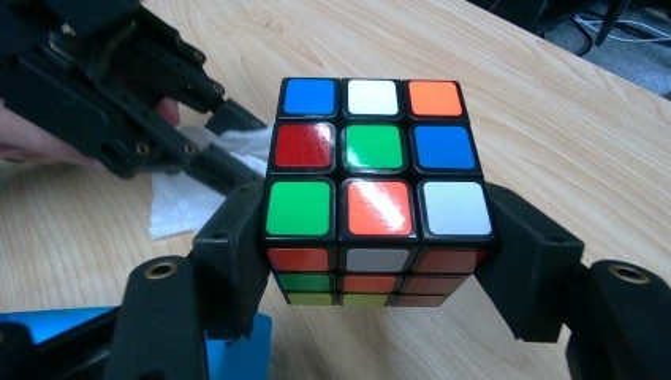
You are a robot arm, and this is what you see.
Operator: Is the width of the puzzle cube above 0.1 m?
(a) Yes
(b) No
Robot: b
